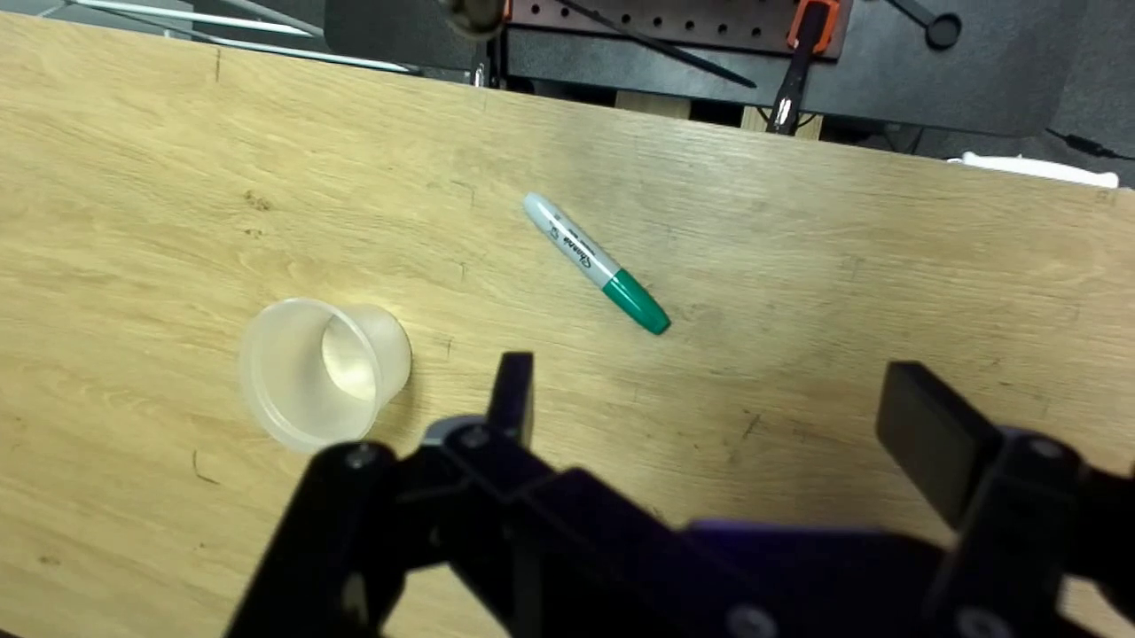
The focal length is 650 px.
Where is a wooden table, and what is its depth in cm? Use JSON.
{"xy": [887, 265], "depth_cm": 42.9}
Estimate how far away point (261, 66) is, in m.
0.517
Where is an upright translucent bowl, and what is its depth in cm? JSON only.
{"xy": [298, 381], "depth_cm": 52.1}
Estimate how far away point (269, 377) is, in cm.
49.5
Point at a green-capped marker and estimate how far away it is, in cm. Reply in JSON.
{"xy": [595, 263], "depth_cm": 46.6}
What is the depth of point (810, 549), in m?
0.092
